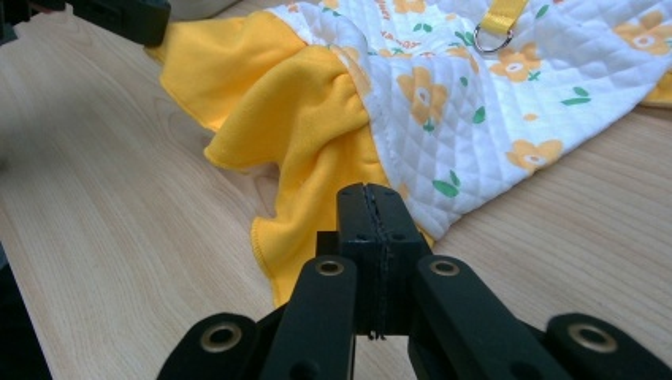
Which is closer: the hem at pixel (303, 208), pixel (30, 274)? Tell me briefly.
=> Should be the hem at pixel (303, 208).
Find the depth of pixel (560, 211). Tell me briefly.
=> Somewhere near 15.4 cm.
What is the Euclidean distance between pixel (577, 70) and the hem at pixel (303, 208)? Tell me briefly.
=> Roughly 18.5 cm in a straight line.
